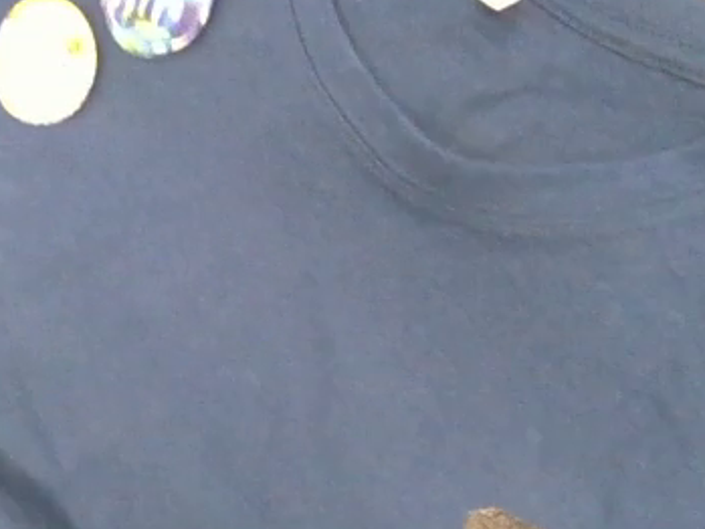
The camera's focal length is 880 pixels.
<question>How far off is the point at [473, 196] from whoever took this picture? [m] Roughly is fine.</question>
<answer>0.28 meters or so.</answer>
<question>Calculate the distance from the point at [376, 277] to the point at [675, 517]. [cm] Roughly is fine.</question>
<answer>11 centimeters</answer>
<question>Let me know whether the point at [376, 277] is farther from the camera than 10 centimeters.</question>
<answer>Yes</answer>
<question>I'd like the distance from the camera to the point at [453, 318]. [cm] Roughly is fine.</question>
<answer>It's about 28 centimeters away.</answer>
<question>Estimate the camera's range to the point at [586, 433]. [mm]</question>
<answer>277 millimeters.</answer>
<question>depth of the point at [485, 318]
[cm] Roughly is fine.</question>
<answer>Depth: 28 centimeters.</answer>
